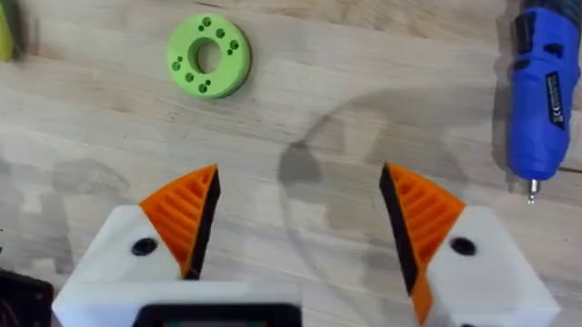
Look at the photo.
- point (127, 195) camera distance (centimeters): 41.2
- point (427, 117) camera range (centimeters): 34.7
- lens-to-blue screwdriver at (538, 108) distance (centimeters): 29.2
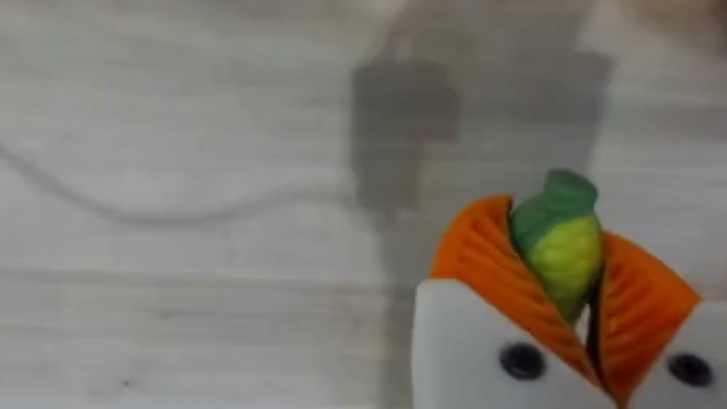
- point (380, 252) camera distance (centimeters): 28.8
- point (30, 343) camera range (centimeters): 30.3
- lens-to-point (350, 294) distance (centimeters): 29.8
